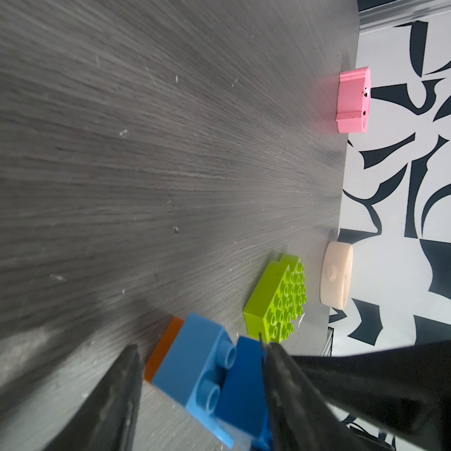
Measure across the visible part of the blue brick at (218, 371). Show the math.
True span ≈ 2.7 cm
Edges: (186, 409), (236, 351)
Span in pixels = sqrt((236 - 186)^2 + (409 - 351)^2) = 77 px
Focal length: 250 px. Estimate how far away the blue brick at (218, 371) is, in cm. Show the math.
Depth = focal length * true span / span in pixels = 250 * 2.7 / 77 = 8.8 cm
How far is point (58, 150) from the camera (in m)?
0.083
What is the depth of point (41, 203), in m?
0.080
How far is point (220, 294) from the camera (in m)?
0.179
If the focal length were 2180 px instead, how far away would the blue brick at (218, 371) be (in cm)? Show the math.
Depth = focal length * true span / span in pixels = 2180 * 2.7 / 77 = 76.4 cm
